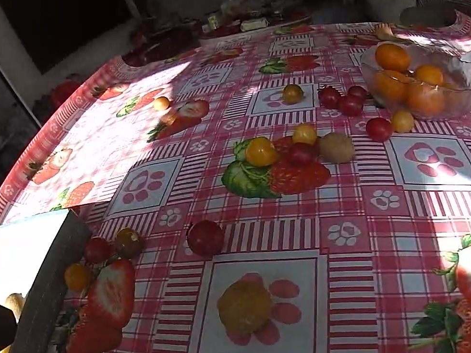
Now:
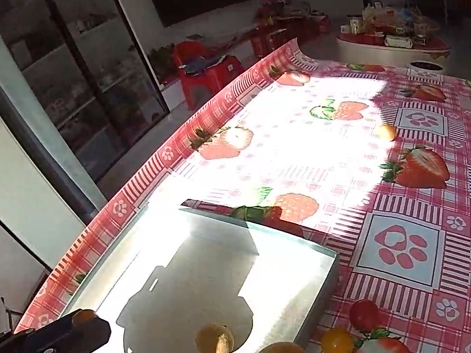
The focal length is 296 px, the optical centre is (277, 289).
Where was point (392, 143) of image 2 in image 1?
[167, 110]
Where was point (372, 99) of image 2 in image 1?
[170, 81]
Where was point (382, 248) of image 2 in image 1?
[126, 194]
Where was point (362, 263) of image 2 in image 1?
[110, 212]
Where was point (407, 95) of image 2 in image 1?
[203, 65]
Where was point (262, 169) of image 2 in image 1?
[69, 176]
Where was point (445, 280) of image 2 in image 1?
[173, 194]
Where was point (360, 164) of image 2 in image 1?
[133, 138]
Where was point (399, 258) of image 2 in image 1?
[137, 195]
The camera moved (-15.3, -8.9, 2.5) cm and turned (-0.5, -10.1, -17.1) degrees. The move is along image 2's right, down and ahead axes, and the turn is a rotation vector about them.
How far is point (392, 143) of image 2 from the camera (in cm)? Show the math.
In image 1: (167, 110)
Lens distortion: too large to triangulate
Depth by eye ≈ 31.0 cm
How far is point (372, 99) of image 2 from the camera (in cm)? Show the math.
In image 1: (170, 81)
Lens distortion: too large to triangulate
Depth by eye ≈ 38.2 cm
